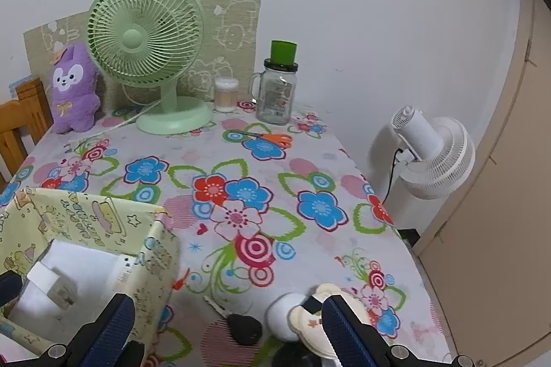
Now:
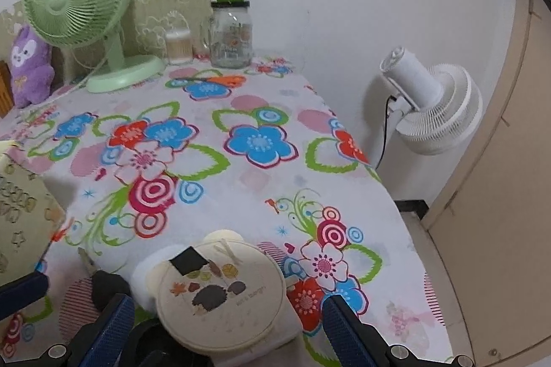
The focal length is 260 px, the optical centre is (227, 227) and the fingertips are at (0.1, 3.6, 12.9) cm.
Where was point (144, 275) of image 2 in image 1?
[283, 316]
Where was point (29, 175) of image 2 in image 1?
[171, 238]
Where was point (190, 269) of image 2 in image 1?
[316, 310]
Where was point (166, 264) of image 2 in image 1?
[299, 308]
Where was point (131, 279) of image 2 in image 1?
[266, 319]
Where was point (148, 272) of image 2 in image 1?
[286, 314]
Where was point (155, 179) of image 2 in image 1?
[253, 238]
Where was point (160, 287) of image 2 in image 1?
[300, 324]
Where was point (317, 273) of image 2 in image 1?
[372, 306]
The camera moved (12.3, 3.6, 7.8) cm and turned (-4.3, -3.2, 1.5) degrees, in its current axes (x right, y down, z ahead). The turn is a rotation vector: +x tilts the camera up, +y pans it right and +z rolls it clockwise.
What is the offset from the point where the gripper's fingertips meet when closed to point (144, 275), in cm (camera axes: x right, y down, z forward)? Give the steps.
In image 1: (283, 316)
Lens distortion: small
With the camera's turn undone = (283, 316) rotated by (4.3, 3.2, -1.5) degrees = (299, 294)
Disparity in x = 299 - 144 = 155 px
Pixels from centre = 299 - 227 = 72 px
Depth = (focal length * move right - pixels from centre * move ahead) / disparity = (260 * 12.3 - 72 * 7.8) / 155 = (3198 - 561.6) / 155 = 2636.4 / 155 = 17.0 cm
Right of the camera ~ -5.7 cm
Down from the camera ~ 3.3 cm
Offset = (right, down, depth) - fingertips = (-5.7, 3.3, 17.0) - (0.1, 3.6, 12.9) = (-5.8, -0.3, 4.1) cm
Would the fingertips close on that exact spot? no
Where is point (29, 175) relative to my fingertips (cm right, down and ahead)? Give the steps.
In image 1: (171, 238)
Lens distortion: too large to triangulate
Depth ~ 16.4 cm
Right of the camera ~ -16.2 cm
Down from the camera ~ -4.2 cm
Offset = (right, down, depth) - fingertips = (-16.2, -4.2, 16.4) - (0.1, 3.6, 12.9) = (-16.3, -7.8, 3.5) cm
Would the fingertips close on that exact spot? no
